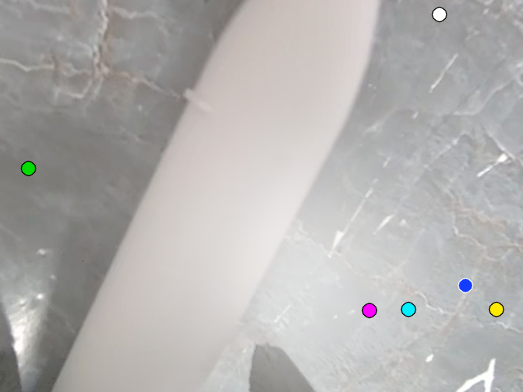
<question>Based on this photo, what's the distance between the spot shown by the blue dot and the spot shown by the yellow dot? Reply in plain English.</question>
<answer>I'd say 1.7 centimetres.</answer>
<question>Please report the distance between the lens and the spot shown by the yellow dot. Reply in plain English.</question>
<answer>15.6 centimetres from the camera.</answer>
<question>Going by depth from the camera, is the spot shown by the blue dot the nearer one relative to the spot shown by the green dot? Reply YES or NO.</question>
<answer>NO</answer>
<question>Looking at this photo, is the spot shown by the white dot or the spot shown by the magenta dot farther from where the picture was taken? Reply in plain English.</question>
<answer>Farther: the spot shown by the magenta dot</answer>
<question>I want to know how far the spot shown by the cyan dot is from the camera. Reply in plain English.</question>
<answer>It's 13.9 centimetres away.</answer>
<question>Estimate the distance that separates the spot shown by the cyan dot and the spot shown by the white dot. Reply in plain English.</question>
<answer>That's roughly 7.0 centimetres.</answer>
